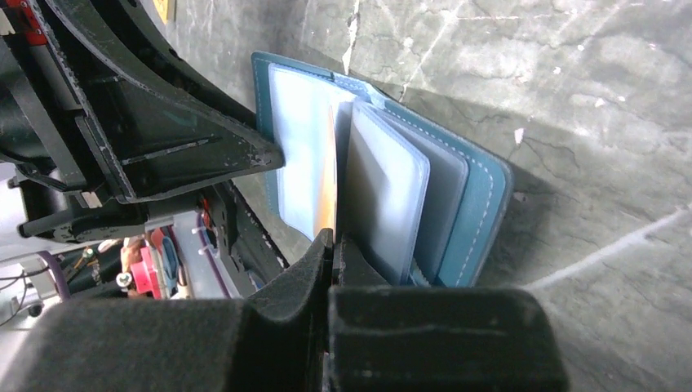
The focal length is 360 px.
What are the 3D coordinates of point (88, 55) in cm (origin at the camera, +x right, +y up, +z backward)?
(-11.6, 6.1, -15.3)

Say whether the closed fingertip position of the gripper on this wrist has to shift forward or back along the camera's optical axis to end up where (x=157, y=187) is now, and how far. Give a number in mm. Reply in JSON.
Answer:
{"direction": "forward", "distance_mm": 42}

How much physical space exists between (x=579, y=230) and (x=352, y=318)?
0.083 metres

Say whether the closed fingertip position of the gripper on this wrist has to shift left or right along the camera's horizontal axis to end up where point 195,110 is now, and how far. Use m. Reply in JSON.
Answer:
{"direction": "left", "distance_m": 0.071}

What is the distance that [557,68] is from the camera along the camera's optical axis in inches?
3.43

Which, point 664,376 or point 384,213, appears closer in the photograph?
point 664,376

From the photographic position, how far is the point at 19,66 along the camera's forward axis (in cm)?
14.4

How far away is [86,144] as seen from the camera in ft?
0.570

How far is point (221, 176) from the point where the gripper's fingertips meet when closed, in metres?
0.086

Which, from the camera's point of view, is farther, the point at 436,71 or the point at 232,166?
the point at 232,166

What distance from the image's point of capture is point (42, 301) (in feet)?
2.555

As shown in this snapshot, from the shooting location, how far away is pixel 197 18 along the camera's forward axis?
0.312m

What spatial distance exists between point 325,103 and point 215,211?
0.856 ft

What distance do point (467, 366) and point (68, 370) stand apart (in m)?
0.034

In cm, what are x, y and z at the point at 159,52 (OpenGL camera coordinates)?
(-10.2, 7.5, -18.6)

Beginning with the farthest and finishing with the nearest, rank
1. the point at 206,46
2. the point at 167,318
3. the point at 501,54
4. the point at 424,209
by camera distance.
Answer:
1. the point at 206,46
2. the point at 424,209
3. the point at 501,54
4. the point at 167,318

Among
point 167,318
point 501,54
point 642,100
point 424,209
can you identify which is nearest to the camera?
point 167,318

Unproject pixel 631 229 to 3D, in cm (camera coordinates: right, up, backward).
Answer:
(6.5, -0.8, -8.2)

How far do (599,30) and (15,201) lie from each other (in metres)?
0.413

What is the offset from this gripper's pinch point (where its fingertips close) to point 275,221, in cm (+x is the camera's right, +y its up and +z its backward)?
(-5.2, -0.2, -11.7)

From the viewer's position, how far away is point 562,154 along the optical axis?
0.091 metres

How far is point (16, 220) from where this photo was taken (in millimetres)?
298

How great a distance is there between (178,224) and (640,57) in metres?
0.689

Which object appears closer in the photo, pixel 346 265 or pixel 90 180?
pixel 346 265

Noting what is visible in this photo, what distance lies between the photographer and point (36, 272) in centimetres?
75.5

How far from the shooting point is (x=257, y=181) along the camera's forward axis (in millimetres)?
279

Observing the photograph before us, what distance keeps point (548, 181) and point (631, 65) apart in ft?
0.105
